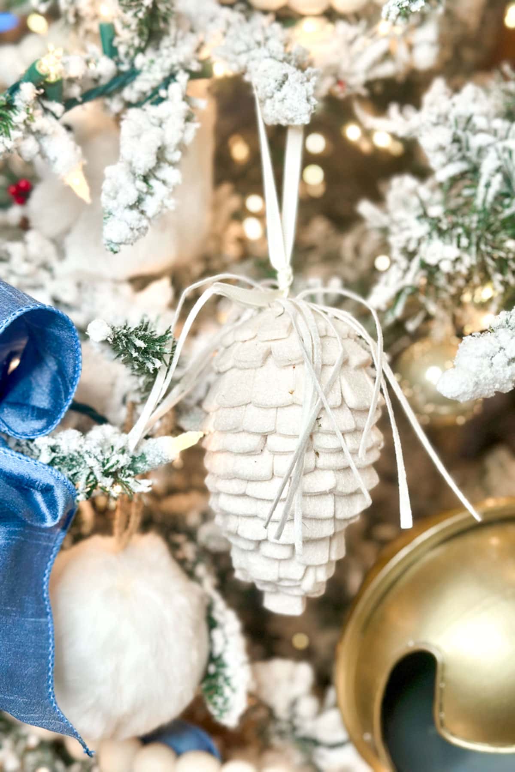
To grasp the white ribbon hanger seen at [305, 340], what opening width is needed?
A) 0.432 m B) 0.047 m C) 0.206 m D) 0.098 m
D)

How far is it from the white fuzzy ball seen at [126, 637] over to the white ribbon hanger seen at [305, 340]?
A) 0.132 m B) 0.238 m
A)

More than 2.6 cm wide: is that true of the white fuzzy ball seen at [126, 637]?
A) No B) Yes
B)

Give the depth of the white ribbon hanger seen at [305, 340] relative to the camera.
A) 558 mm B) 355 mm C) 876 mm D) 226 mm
B)

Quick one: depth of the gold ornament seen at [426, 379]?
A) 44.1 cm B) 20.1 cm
A)

